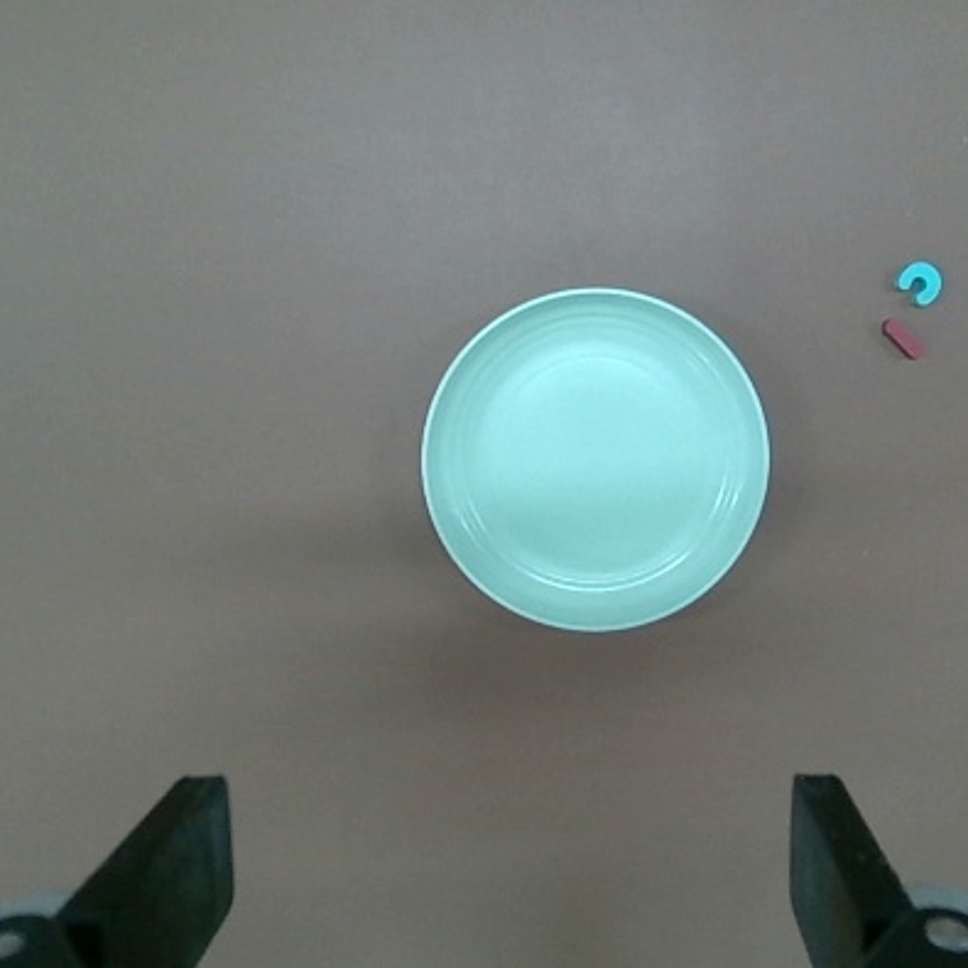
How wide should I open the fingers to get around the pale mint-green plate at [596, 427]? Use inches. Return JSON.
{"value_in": 7.7}
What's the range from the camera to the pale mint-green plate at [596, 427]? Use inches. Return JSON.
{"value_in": 21.9}
